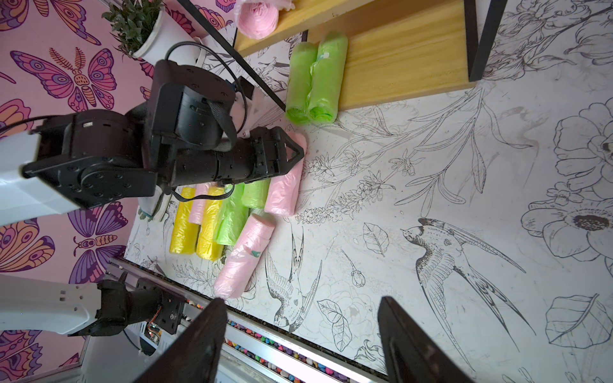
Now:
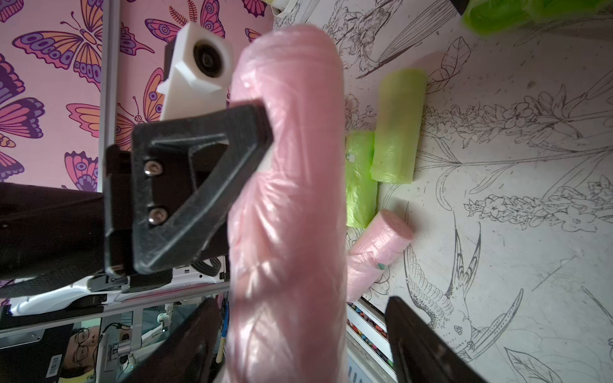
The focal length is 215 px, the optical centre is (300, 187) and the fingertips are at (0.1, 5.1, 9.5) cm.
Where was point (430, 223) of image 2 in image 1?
[279, 232]
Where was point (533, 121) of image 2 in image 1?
[319, 168]
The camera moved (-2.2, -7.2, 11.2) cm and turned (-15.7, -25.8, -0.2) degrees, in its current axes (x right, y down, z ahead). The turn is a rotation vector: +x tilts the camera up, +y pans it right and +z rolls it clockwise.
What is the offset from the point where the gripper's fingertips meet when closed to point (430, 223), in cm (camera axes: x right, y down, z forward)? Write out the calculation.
Match in image 1: (279, 232)
Lens distortion: small
Without the rotation = (279, 232) rotated by (15.7, 25.8, 0.2) degrees = (379, 172)
Shift in x = 379 - 430 = -51 px
Pixels from centre = 379 - 300 = 79 px
Depth = (focal length · move right - pixels from centre · move ahead) / shift = (215 · (-2.2) - 79 · 11.2) / (-51) = (-473 - 884.8) / (-51) = -1357.8 / (-51) = 26.6 cm
Right of the camera ≈ 16.0 cm
Down from the camera ≈ 4.2 cm
From the fingertips = (right, down, depth) - fingertips = (16.0, 4.2, 26.6) - (0.1, 5.1, 9.5) = (15.9, -0.9, 17.1) cm
Between the fingers? no
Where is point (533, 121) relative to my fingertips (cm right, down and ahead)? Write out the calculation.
Match in image 1: (319, 168)
Lens distortion: small
Without the rotation = (319, 168) rotated by (15.7, 25.8, 0.2) degrees = (435, 96)
Shift in x = 435 - 533 = -98 px
Pixels from centre = 435 - 300 = 135 px
Depth = (focal length · move right - pixels from centre · move ahead) / shift = (215 · (-2.2) - 135 · 11.2) / (-98) = (-473 - 1512) / (-98) = -1985 / (-98) = 20.3 cm
Right of the camera ≈ 22.0 cm
Down from the camera ≈ -5.8 cm
From the fingertips = (right, down, depth) - fingertips = (22.0, -5.8, 20.3) - (0.1, 5.1, 9.5) = (21.9, -10.9, 10.8) cm
Between the fingers? no
